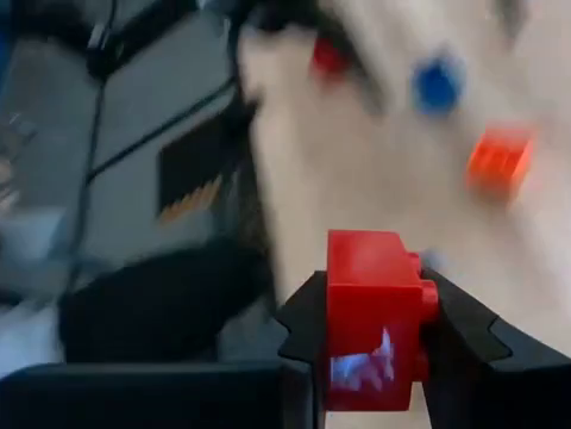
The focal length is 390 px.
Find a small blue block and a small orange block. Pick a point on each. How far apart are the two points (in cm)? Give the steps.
Small blue block: pixel (437, 81), depth: about 30.1 cm
Small orange block: pixel (501, 156), depth: about 25.1 cm
Gap in the image plane: about 7.2 cm
Depth gap = 30.1 - 25.1 = 5.0 cm
Straight-line distance = sqrt(gap in the image plane^2 + depth gap^2) = sqrt(7.2^2 + 5.0^2) = 8.8 cm
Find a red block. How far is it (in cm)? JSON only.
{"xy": [382, 299], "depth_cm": 7.6}
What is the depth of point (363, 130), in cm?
34.3
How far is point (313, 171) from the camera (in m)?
0.35
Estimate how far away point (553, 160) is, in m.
0.26
